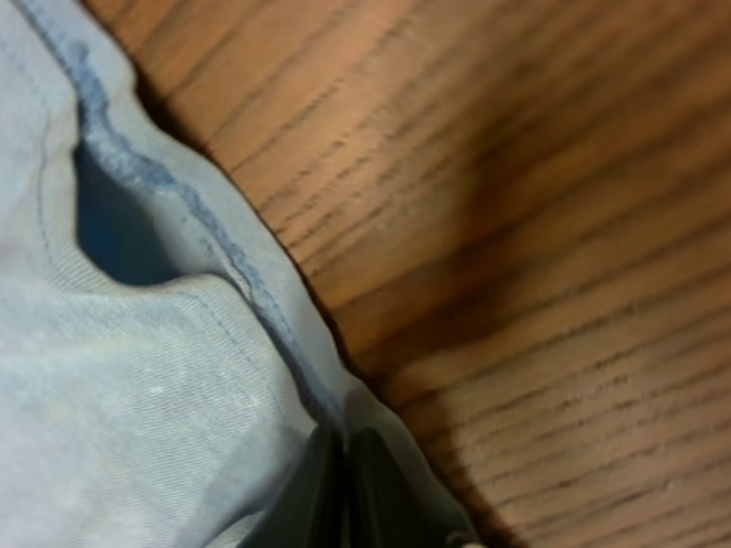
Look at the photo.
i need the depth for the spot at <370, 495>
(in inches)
Around 2.6 inches.

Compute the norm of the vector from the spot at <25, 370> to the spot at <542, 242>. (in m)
Around 0.130 metres.

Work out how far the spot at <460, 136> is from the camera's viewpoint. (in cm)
Around 9.5 centimetres.

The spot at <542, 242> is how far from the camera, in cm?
Around 9.7 centimetres.

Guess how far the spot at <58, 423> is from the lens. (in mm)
Around 130 millimetres.

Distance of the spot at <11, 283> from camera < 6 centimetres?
No.

